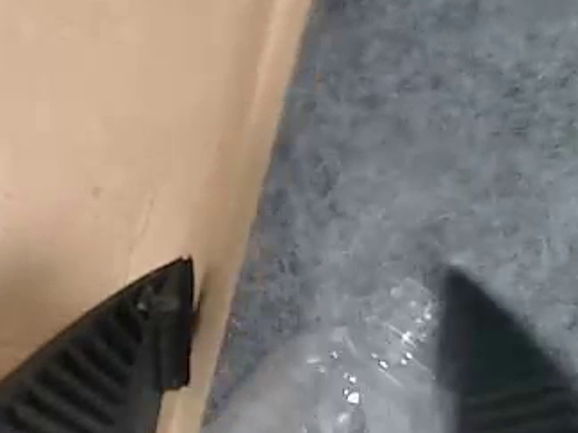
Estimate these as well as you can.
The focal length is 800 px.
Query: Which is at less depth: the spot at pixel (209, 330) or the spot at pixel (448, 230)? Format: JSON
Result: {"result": "spot at pixel (209, 330)"}
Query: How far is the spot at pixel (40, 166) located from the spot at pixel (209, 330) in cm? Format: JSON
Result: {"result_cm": 5.7}
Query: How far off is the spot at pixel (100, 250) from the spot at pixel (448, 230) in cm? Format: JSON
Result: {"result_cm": 7.6}
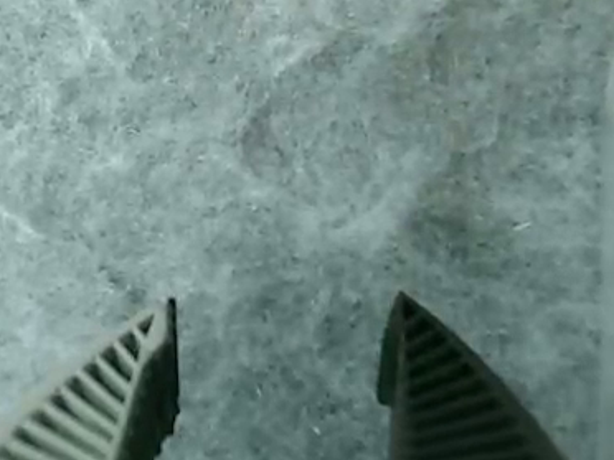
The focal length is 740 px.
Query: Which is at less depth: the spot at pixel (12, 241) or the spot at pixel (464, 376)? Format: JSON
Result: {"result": "spot at pixel (464, 376)"}
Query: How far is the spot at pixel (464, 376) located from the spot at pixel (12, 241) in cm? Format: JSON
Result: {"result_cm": 9.7}
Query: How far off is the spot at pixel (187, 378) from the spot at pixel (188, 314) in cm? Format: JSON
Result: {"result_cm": 1.3}
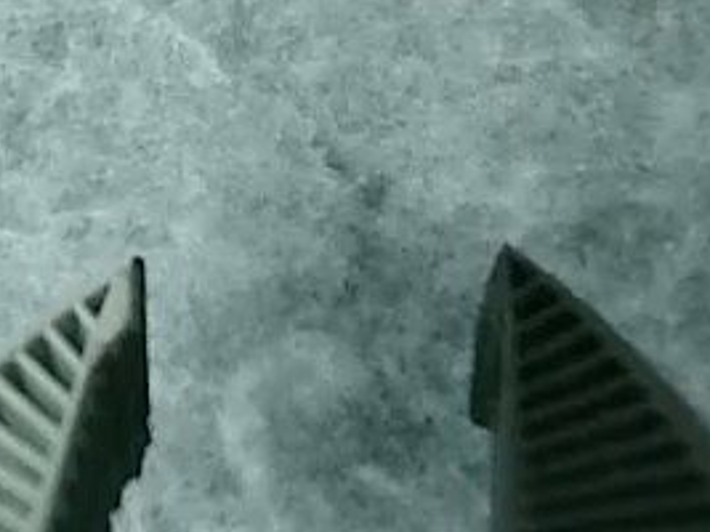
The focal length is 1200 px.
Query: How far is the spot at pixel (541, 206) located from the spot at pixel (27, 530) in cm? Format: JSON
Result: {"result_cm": 7.5}
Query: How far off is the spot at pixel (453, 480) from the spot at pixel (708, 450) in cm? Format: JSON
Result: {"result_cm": 4.4}
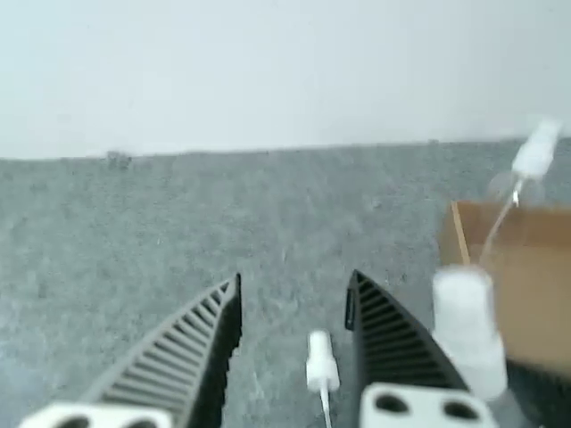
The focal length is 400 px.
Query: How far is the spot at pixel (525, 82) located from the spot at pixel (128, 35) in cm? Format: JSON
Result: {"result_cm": 48.4}
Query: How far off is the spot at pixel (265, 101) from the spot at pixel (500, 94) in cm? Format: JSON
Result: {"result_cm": 30.4}
